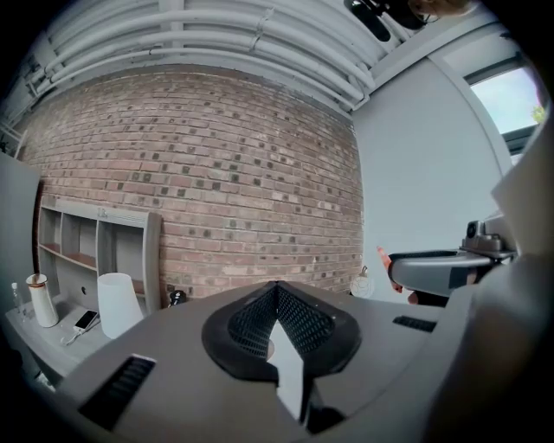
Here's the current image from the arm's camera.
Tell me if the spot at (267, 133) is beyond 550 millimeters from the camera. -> Yes
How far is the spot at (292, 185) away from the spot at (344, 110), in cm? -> Approx. 123 centimeters
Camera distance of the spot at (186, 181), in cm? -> Approx. 54 centimeters
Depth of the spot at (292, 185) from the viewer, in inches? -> Approx. 29 inches
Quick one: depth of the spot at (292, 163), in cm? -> Approx. 76 centimeters
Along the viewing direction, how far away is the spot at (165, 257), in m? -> Approx. 0.48 meters
